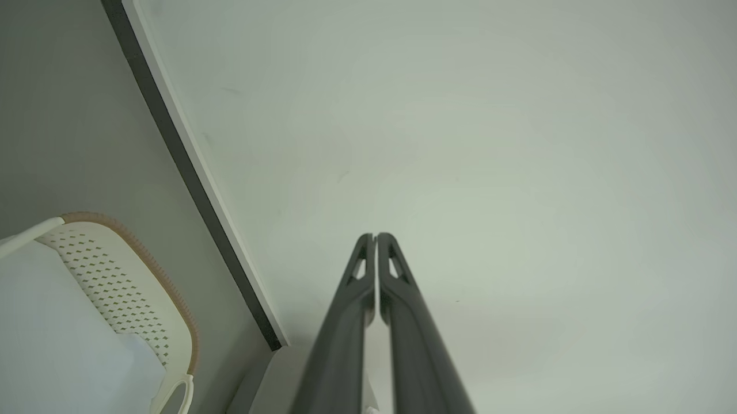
Question: Check whether the distance from the camera to the spot at pixel (395, 73) is below 0.7 meters.
Answer: Yep.

Question: Need depth of the basket at (124, 287) from the camera. [m]
Answer: 0.395 meters.

Question: What's the distance to the spot at pixel (203, 87) from the camera position? [m]
Answer: 0.548 meters.

